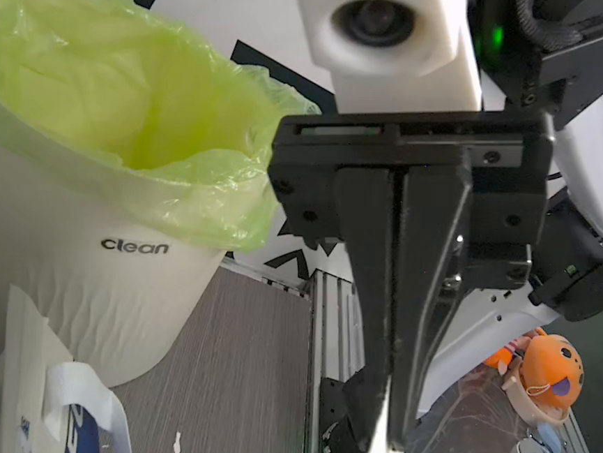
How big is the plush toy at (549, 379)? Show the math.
Actual span ~ 11.3 cm
Edges: (541, 404), (563, 338)
Span in pixels = sqrt((563 - 541)**2 + (404 - 338)**2) = 70 px
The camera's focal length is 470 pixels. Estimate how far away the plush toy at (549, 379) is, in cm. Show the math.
Depth = focal length * actual span / span in pixels = 470 * 11.3 / 70 = 75.9 cm
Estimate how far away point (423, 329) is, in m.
0.14
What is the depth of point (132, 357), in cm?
49.3
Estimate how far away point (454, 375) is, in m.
0.48
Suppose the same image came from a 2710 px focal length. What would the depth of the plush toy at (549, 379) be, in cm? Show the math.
Depth = focal length * actual span / span in pixels = 2710 * 11.3 / 70 = 437.5 cm
